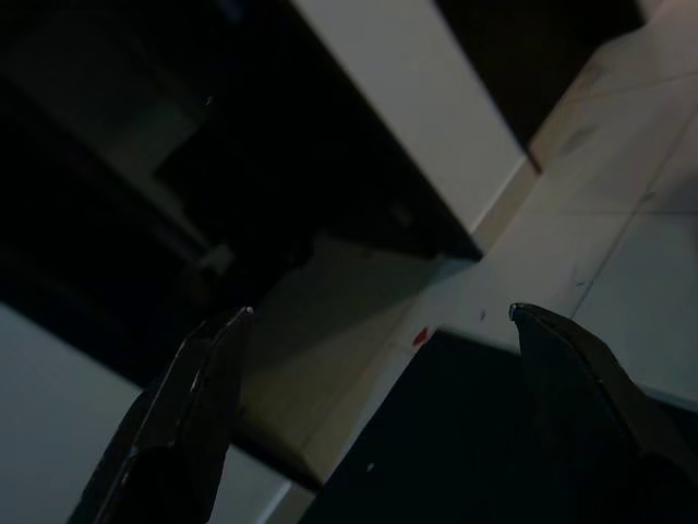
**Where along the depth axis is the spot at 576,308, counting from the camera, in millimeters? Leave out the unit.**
947

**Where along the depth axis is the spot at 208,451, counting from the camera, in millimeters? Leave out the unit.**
77

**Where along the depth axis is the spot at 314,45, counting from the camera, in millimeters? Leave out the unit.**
941

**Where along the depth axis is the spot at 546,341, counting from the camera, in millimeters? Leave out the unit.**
90

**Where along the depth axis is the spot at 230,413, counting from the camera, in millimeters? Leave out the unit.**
90

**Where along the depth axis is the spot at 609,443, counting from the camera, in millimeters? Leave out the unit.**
71

